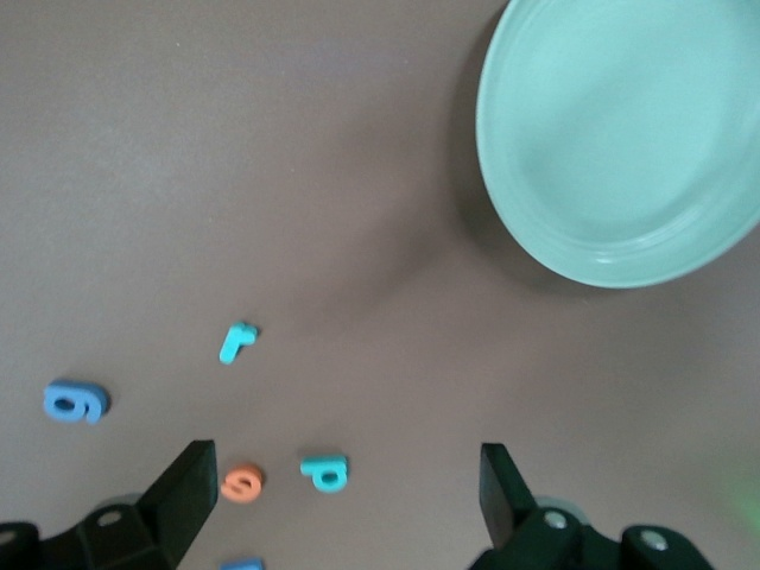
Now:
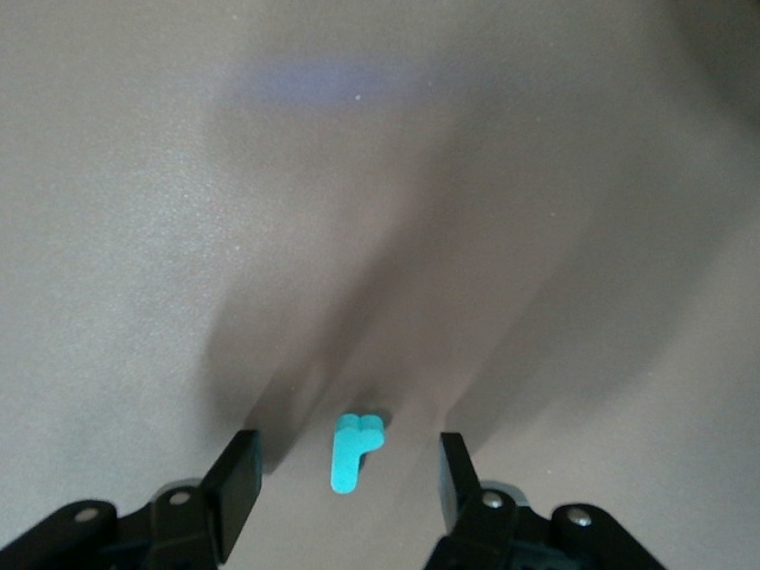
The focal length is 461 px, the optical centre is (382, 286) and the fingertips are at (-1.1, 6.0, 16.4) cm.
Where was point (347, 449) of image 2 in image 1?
[232, 339]
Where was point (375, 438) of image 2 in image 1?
[250, 337]
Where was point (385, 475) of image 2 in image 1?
[251, 360]
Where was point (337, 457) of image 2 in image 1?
[226, 343]
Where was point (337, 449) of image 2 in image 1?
[227, 338]
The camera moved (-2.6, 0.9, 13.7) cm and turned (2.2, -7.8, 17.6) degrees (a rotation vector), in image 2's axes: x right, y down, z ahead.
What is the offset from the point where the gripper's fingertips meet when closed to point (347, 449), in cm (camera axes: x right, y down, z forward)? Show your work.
Same point in image 1: (232, 339)
Lens distortion: small
With the camera's turn undone = (232, 339) rotated by (-2.2, 7.8, -17.6) degrees = (322, 387)
Parallax in y = 387 − 449 = -62 px
Pixels from centre = 387 − 286 = 101 px
Depth = (focal length × move down − pixels from centre × move ahead) / parallax = (461 × 0.9 − 101 × 13.7) / (-62) = (414.9 − 1383.7) / (-62) = -968.8 / (-62) = 15.6 cm
Right of the camera = (x − centre x) × depth / focal length = (347 − 382) × 15.6 / 461 = -1.2 cm
Down from the camera = (y − centre y) × depth / focal length = (449 − 286) × 15.6 / 461 = 5.5 cm
From the fingertips = (right, down, depth) − fingertips = (-1.2, 5.5, 15.6) − (-1.1, 6.0, 16.4) = (-0.1, -0.5, -0.8) cm
Between the fingers? yes
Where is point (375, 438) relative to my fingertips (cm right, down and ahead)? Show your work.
Same point in image 1: (250, 337)
Lens distortion: small
With the camera's turn undone = (250, 337) rotated by (-2.2, 7.8, -17.6) degrees = (338, 381)
Parallax in y = 381 − 438 = -57 px
Pixels from centre = 381 − 286 = 95 px
Depth = (focal length × move down − pixels from centre × move ahead) / parallax = (461 × 0.9 − 95 × 13.7) / (-57) = (414.9 − 1301.5) / (-57) = -886.6 / (-57) = 15.6 cm
Right of the camera = (x − centre x) × depth / focal length = (375 − 382) × 15.6 / 461 = -0.2 cm
Down from the camera = (y − centre y) × depth / focal length = (438 − 286) × 15.6 / 461 = 5.1 cm
From the fingertips = (right, down, depth) − fingertips = (-0.2, 5.1, 15.6) − (-1.1, 6.0, 16.4) = (0.9, -0.9, -0.8) cm
Between the fingers? yes
